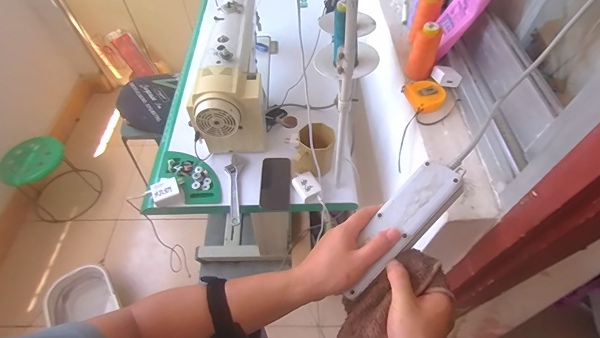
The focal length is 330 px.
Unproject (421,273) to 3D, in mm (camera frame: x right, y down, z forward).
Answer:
(135, 116, 367)

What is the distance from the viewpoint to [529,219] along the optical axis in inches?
17.60

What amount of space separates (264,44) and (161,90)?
51.2 cm

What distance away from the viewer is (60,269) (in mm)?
1434

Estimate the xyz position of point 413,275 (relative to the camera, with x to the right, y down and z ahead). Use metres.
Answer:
(0.127, 0.119, 0.368)

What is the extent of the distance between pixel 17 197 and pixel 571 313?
2.515m

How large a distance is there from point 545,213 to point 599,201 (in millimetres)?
53

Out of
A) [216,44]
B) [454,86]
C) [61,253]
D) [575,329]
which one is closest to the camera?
[454,86]

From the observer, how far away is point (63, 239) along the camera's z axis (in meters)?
1.493

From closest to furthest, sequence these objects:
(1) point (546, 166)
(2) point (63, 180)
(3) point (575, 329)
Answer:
(1) point (546, 166)
(3) point (575, 329)
(2) point (63, 180)

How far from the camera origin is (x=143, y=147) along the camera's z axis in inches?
72.55

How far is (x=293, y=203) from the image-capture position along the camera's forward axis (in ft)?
2.516

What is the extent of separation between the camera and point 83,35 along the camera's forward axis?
1822 millimetres

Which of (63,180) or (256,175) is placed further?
(63,180)

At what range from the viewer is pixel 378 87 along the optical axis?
89.3 centimetres

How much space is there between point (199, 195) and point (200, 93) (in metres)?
0.244

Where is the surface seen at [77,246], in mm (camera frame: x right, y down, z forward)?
(-1057, 369, 1508)

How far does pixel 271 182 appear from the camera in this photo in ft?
3.125

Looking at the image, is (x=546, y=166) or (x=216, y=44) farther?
(x=216, y=44)

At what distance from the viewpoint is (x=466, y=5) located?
64.7 cm

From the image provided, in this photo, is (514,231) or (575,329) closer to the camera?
(514,231)

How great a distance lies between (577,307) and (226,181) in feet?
4.726

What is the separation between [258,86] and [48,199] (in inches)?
60.25
